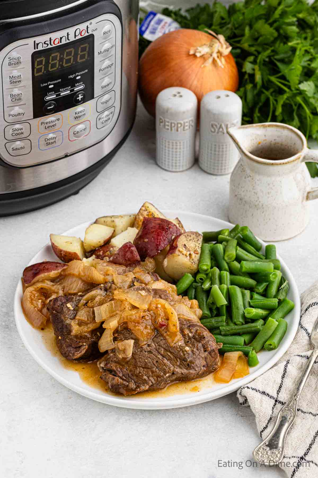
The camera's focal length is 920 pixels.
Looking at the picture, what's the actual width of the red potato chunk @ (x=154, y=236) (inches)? 1.7 in.
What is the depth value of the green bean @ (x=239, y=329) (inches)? 33.5 in.
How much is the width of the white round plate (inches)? 9.5 in.
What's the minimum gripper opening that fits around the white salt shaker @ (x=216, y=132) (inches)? 1.8 in.
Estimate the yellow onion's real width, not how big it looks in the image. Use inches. 4.5 in.
